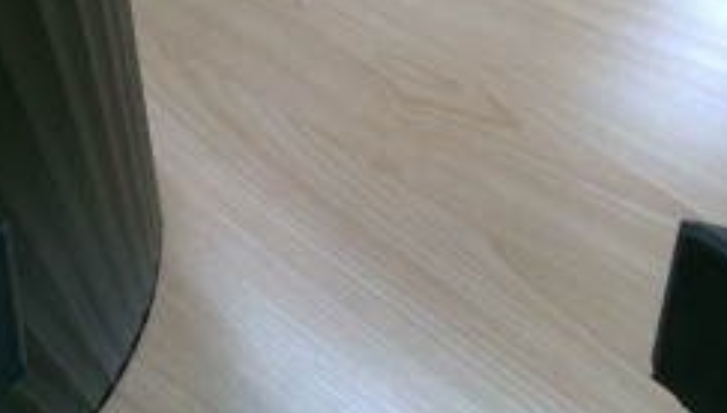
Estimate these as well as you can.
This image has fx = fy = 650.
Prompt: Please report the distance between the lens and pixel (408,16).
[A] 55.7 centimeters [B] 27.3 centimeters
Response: B

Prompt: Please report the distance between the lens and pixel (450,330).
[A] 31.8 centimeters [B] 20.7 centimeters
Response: B

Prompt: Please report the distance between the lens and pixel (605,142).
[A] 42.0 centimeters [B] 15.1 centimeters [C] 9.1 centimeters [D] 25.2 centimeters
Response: D

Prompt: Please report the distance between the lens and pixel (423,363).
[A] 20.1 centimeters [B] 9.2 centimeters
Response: A

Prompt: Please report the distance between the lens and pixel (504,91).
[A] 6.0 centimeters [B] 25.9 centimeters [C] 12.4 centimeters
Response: B

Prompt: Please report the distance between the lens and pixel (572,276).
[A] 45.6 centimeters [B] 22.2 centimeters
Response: B

